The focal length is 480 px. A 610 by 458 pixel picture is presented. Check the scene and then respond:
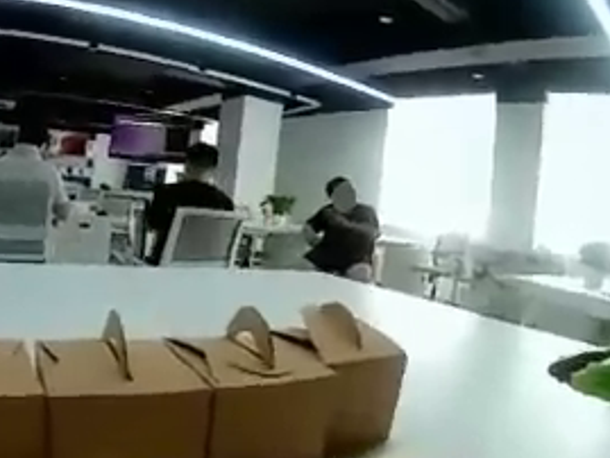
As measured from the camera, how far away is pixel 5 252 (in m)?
2.351

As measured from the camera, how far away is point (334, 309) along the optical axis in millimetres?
416

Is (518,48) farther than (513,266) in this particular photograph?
No

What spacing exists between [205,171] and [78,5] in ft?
7.111

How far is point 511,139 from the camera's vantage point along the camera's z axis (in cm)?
462.9

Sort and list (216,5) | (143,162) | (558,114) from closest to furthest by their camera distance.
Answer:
1. (143,162)
2. (216,5)
3. (558,114)

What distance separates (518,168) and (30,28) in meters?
5.209

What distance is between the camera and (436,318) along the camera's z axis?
98.7cm

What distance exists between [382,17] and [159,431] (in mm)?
4245

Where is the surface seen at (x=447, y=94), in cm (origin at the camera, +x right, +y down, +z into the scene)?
(167.4, -153.8, 516.3)

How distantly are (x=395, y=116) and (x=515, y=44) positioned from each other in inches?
77.48

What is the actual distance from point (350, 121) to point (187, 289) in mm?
5300

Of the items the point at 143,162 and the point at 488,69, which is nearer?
the point at 143,162

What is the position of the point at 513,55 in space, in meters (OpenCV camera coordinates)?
(1.997, -1.610, 3.953)

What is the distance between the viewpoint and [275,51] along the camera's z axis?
4.669 metres

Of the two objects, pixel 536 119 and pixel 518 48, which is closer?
pixel 518 48

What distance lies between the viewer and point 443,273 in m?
4.605

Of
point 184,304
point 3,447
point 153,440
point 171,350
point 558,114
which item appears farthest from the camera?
point 558,114

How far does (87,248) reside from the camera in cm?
295.0

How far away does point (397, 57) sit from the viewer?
480.6 cm

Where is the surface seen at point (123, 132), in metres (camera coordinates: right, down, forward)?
(-1.282, -0.710, 3.201)

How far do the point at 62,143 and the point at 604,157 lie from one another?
5.671m

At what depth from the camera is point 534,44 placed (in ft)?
12.570
